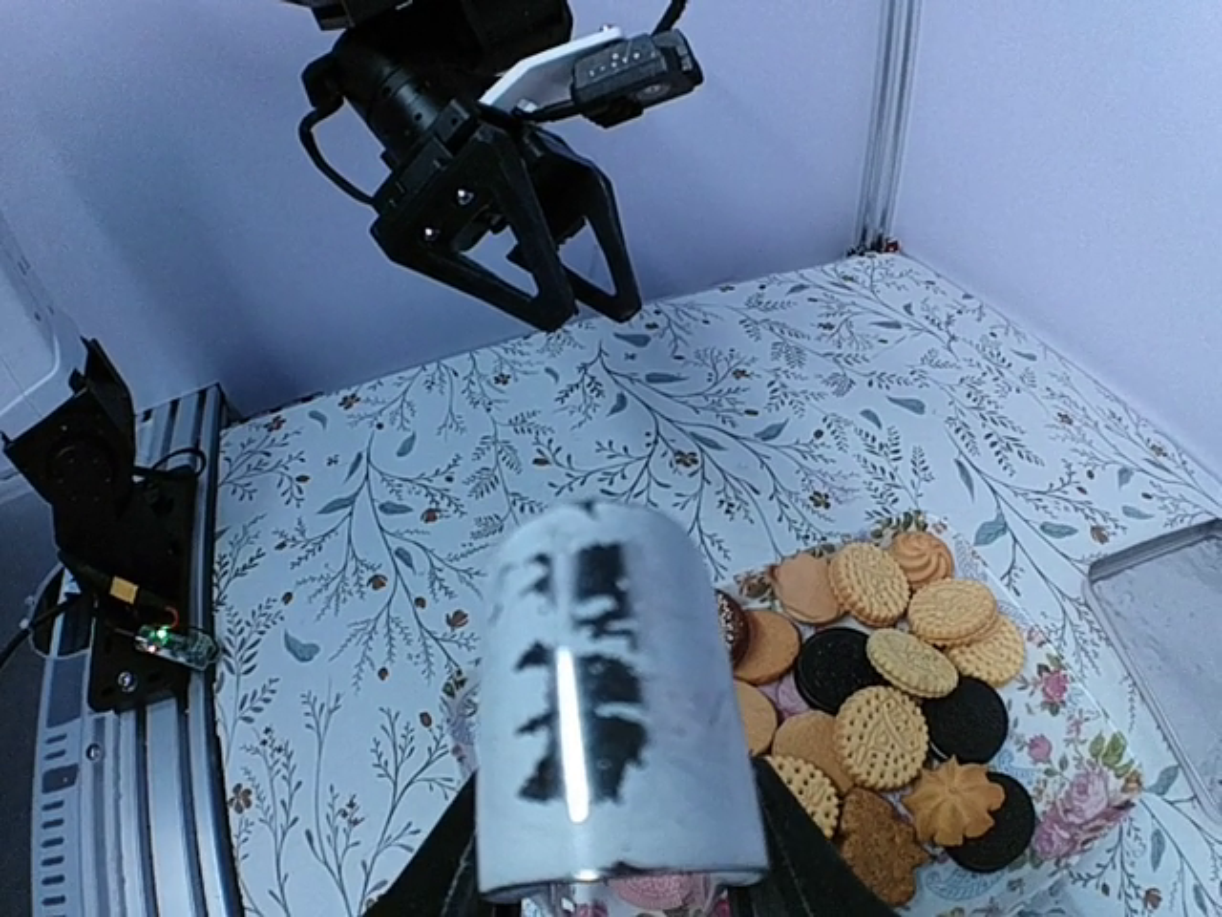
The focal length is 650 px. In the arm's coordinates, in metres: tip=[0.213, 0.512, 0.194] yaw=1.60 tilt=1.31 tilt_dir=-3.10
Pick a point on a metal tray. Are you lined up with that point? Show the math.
Metal tray: pixel (1152, 593)
Going straight down, the gripper lands at: (621, 788)
Error right in the image ≈ 0.330 m
Error up in the image ≈ 0.138 m
Image right, in the arm's axes = (cos(yaw), sin(yaw)) = (cos(1.60), sin(1.60)) = (-0.029, 1.000)
Image up, in the arm's axes = (-sin(yaw), cos(yaw)) = (-1.000, -0.029)
Move = error right * image right + error up * image up = 0.330 * (-0.029, 1.000) + 0.138 * (-1.000, -0.029) = (-0.148, 0.326) m
New position = tip + move = (0.213, 0.512) + (-0.148, 0.326) = (0.065, 0.838) m
Distance to move = sqrt((-0.148)^2 + 0.326^2) = 0.358 m
Lined up (within 0.02 m)? 0.358 >= 0.02, so no
